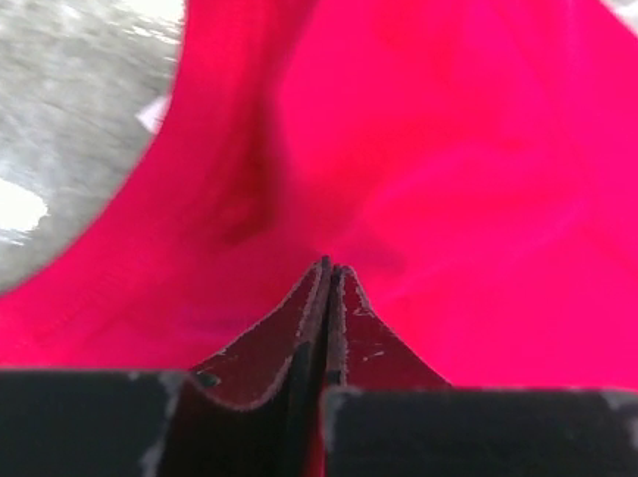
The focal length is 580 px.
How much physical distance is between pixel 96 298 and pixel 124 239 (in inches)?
0.88

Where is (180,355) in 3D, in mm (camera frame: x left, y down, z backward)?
(50, 42, -214)

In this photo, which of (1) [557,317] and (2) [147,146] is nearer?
(2) [147,146]

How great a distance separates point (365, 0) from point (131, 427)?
0.631 ft

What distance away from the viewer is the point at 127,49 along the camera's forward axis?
190 mm

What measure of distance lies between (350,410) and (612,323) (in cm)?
30.0

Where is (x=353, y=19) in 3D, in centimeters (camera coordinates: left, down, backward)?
(-1.2, -7.8, -20.0)

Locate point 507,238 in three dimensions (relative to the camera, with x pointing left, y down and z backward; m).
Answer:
(-0.081, 0.000, -0.243)

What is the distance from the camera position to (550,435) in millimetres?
31

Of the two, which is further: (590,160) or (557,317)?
(557,317)

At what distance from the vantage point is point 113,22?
0.612ft

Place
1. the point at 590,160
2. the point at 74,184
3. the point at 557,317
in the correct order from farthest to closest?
the point at 557,317, the point at 590,160, the point at 74,184

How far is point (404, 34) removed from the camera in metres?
0.205

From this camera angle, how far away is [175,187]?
0.665ft

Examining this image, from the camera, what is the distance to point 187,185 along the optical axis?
0.667 feet

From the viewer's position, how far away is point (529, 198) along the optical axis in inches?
9.52

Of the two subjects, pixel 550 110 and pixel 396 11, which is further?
pixel 550 110

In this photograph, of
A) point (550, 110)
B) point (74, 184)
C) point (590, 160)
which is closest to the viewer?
point (74, 184)

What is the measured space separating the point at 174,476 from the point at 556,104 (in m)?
0.237

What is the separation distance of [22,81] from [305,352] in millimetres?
148

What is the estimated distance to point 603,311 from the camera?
0.940 ft

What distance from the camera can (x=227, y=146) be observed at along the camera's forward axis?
0.203m

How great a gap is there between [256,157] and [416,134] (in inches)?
2.44
